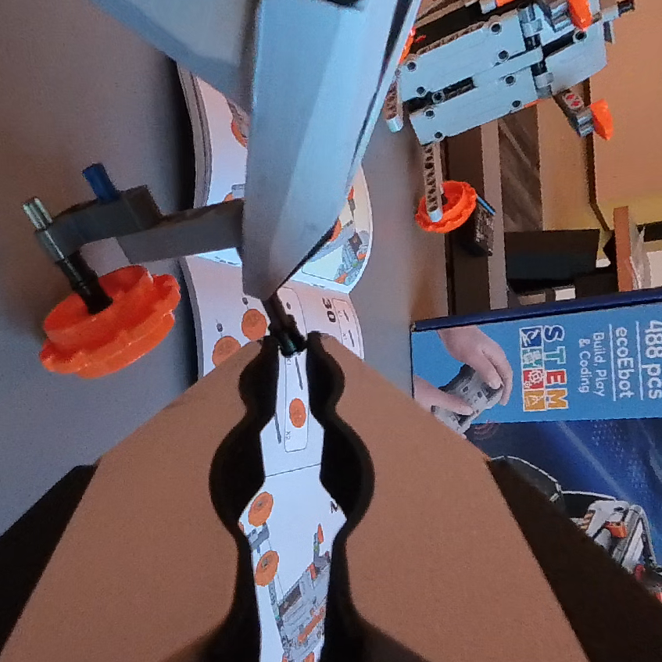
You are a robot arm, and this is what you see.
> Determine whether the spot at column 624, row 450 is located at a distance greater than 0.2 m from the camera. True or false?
true
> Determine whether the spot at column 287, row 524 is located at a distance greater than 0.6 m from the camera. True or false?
false
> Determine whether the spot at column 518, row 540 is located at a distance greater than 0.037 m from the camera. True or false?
true
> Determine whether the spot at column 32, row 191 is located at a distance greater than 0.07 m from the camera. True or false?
true
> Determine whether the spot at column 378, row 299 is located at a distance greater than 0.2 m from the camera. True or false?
true
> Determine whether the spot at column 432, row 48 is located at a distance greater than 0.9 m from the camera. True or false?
false
